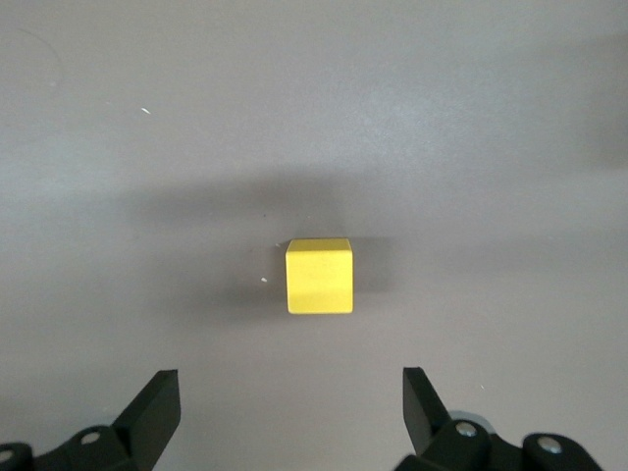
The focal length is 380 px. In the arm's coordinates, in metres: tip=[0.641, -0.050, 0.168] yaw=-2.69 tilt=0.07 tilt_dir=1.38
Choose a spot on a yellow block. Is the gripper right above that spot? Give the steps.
Yellow block: at (320, 276)
Where the gripper would land: (307, 287)
Error right in the image ≈ 0.010 m
Error up in the image ≈ 0.010 m
Image right, in the arm's axes = (cos(yaw), sin(yaw)) = (cos(-2.69), sin(-2.69)) = (-0.900, -0.436)
Image up, in the arm's axes = (-sin(yaw), cos(yaw)) = (0.436, -0.900)
Move = error right × image right + error up × image up = 0.010 × (-0.900, -0.436) + 0.010 × (0.436, -0.900) = (-0.005, -0.013) m
Goal = tip + move = (0.641, -0.050) + (-0.005, -0.013) = (0.636, -0.063) m
Distance to move = √((-0.005)² + (-0.013)²) = 0.014 m
Lined up (within 0.02 m)? 0.014 < 0.02, so yes
